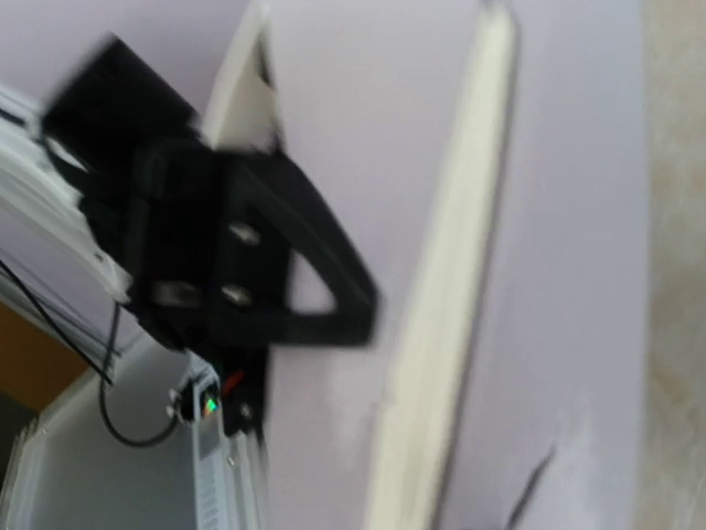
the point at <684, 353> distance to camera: 0.296m
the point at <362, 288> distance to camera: 0.139m
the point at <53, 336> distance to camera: 0.722m
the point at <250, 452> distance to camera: 0.479m
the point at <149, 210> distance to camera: 0.186m
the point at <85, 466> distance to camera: 0.656m
